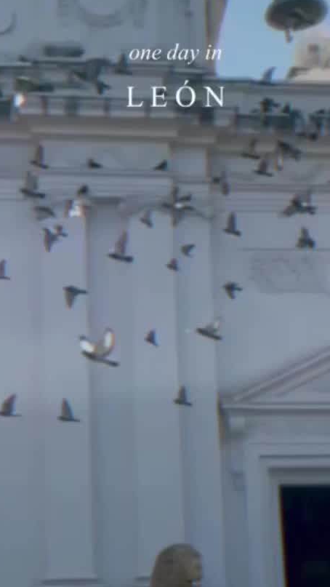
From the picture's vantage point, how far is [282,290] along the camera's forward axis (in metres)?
17.5

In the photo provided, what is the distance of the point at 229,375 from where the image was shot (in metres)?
17.1

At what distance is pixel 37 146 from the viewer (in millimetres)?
17196

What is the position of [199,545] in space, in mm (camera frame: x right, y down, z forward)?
(430, 3137, 16058)

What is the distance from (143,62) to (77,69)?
968 mm

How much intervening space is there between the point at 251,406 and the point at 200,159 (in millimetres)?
3451

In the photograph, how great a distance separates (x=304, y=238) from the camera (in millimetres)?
16694

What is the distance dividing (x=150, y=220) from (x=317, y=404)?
3.25m

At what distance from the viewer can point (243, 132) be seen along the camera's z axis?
17990 millimetres

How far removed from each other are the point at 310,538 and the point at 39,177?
607cm

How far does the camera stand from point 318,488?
17.5 meters

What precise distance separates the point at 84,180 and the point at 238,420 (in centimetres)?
371

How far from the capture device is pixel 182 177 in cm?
1756

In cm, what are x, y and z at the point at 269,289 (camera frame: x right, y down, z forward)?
(140, -5, 1747)

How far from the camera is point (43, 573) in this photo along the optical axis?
15626 mm

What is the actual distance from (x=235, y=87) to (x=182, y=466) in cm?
543

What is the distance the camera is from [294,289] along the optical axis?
1753 centimetres

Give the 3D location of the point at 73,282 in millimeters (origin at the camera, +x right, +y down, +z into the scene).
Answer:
(-1166, -136, 16729)
